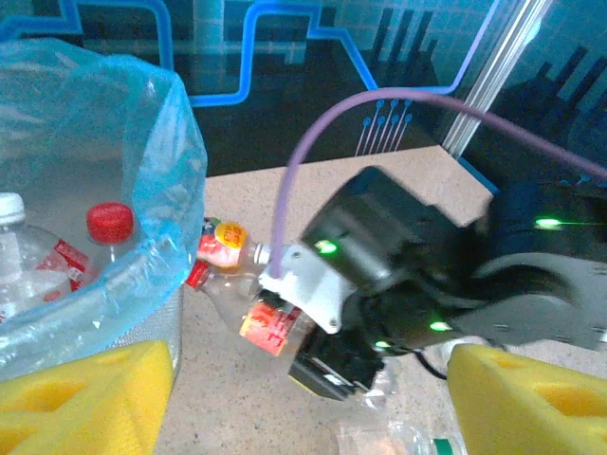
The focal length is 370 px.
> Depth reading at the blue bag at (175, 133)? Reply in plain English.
From the viewpoint of this photo, the blue bag at (175, 133) is 25.1 cm away.
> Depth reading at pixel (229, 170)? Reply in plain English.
From the viewpoint of this photo, pixel (229, 170) is 68.2 cm away.
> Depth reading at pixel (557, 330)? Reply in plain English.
From the viewpoint of this photo, pixel (557, 330) is 18.5 cm away.
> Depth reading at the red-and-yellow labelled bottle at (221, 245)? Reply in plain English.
From the viewpoint of this photo, the red-and-yellow labelled bottle at (221, 245) is 49.5 cm away.
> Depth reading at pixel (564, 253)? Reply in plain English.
From the viewpoint of this photo, pixel (564, 253) is 16.8 cm away.
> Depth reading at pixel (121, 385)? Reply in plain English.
From the viewpoint of this photo, pixel (121, 385) is 7.1 cm away.
